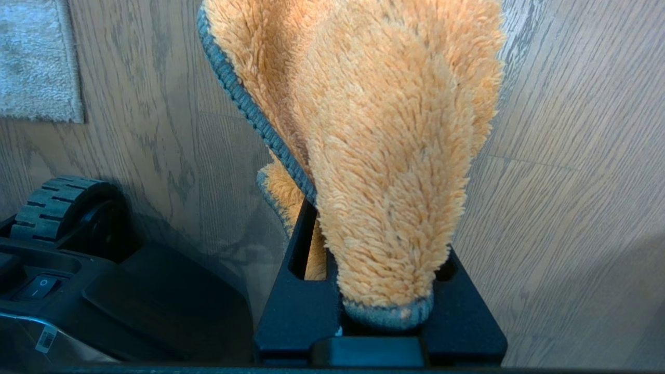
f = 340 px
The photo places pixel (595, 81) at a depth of 0.356 m.
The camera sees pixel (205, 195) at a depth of 0.466 m.
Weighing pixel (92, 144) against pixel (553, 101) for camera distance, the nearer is pixel (553, 101).
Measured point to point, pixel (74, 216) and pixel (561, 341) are 0.719 m apart.
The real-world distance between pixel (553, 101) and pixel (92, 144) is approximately 0.580 m.
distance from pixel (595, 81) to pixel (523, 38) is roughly 0.095 m
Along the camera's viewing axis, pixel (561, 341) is 0.525 m out.
